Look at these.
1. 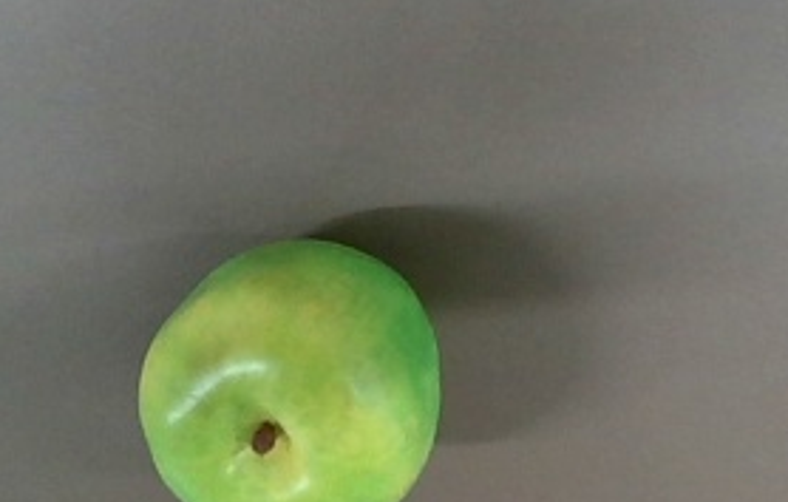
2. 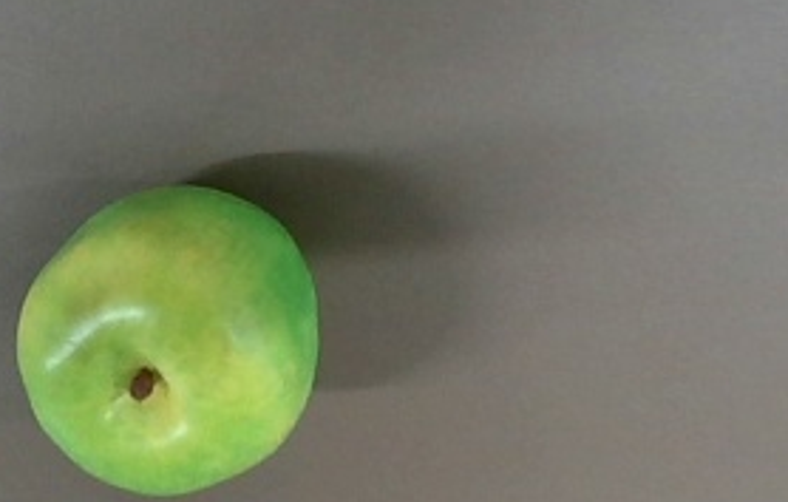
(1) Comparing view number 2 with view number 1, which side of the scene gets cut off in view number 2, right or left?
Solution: Left
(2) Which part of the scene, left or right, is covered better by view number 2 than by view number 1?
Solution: Right
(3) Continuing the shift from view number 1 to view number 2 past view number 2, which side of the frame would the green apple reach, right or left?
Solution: Left
